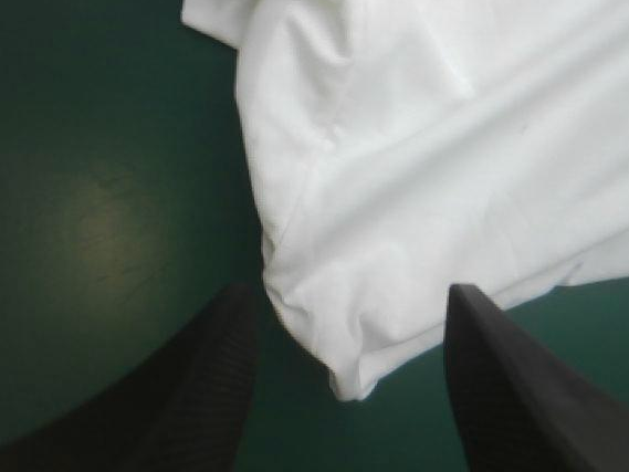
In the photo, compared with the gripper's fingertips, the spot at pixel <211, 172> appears higher.
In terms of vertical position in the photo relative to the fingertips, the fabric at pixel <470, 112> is further up.
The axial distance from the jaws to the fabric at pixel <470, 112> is 149 millimeters.
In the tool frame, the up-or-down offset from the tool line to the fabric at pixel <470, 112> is 11 millimeters up.
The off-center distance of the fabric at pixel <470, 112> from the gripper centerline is 56 millimeters right.
